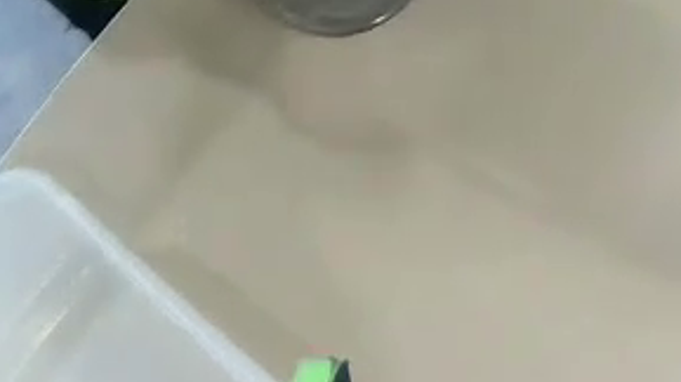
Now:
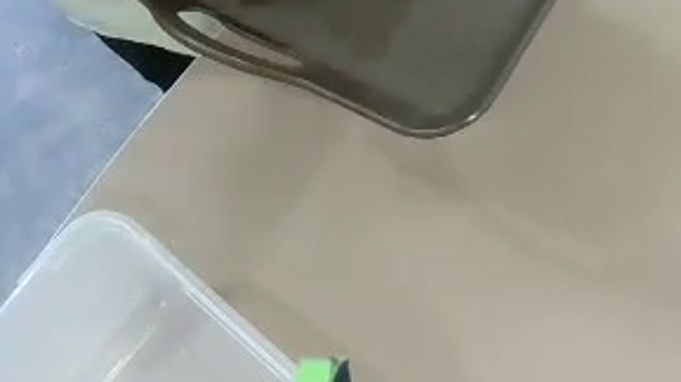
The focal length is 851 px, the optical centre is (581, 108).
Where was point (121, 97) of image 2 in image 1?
[53, 60]
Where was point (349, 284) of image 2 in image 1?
[281, 246]
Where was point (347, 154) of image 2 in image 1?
[279, 108]
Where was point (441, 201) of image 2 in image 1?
[379, 158]
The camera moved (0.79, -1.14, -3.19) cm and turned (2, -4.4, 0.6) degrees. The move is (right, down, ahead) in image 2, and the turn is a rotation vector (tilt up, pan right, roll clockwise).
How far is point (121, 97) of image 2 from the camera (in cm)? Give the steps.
Same point in image 1: (53, 60)
Lens distortion: too large to triangulate
Depth by eye ≈ 153.6 cm
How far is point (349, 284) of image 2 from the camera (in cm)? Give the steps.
Same point in image 1: (281, 246)
Lens distortion: too large to triangulate
Depth by eye ≈ 56.6 cm
